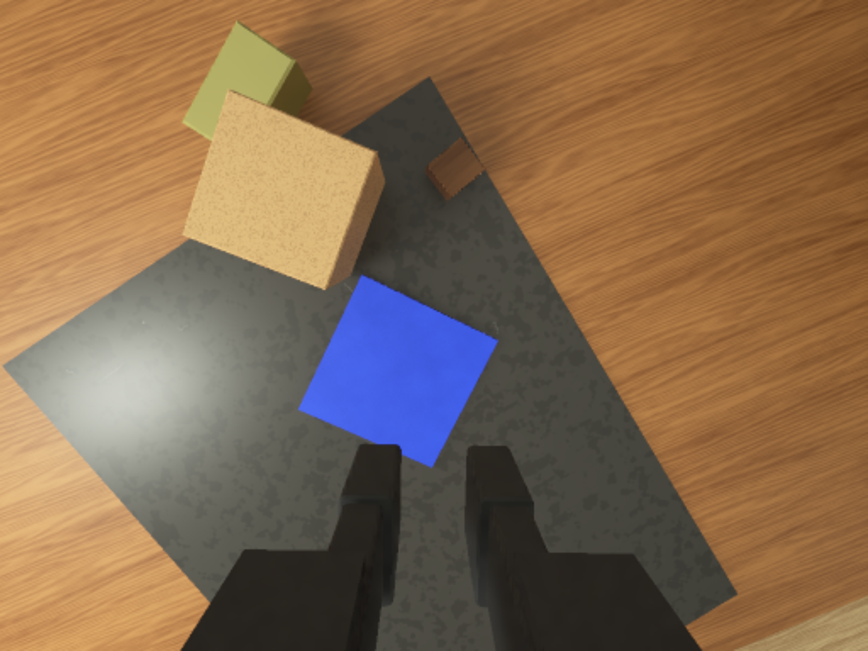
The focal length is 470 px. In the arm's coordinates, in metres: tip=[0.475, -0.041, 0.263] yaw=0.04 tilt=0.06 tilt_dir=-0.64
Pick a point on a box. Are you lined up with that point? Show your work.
Box: at (285, 194)
Where the gripper would land: (415, 339)
Offset right in the picture ≈ -0.056 m
Offset up in the picture ≈ 0.078 m
Picture right, in the arm's axes = (cos(yaw), sin(yaw)) = (cos(0.04), sin(0.04)) = (0.999, 0.040)
Picture up, in the arm's axes = (-sin(yaw), cos(yaw)) = (-0.040, 0.999)
Move = offset right · picture right + offset up · picture up = -0.056 · (0.999, 0.040) + 0.078 · (-0.040, 0.999) = (-0.059, 0.076) m
Goal = tip + move = (0.475, -0.041) + (-0.059, 0.076) = (0.416, 0.035) m
Distance to move = √((-0.059)² + 0.076²) = 0.096 m
Lined up (within 0.02 m)? 0.096 ≥ 0.02, so no
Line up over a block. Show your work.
Block: at (455, 168)
Where the gripper would land: (415, 339)
Offset right in the picture ≈ 0.020 m
Offset up in the picture ≈ 0.101 m
Picture right, in the arm's axes = (cos(yaw), sin(yaw)) = (cos(0.04), sin(0.04)) = (0.999, 0.040)
Picture up, in the arm's axes = (-sin(yaw), cos(yaw)) = (-0.040, 0.999)
Move = offset right · picture right + offset up · picture up = 0.020 · (0.999, 0.040) + 0.101 · (-0.040, 0.999) = (0.016, 0.102) m
Goal = tip + move = (0.475, -0.041) + (0.016, 0.102) = (0.491, 0.061) m
Distance to move = √(0.016² + 0.102²) = 0.103 m
Lined up to begin with (within 0.02 m)? 0.103 ≥ 0.02, so no
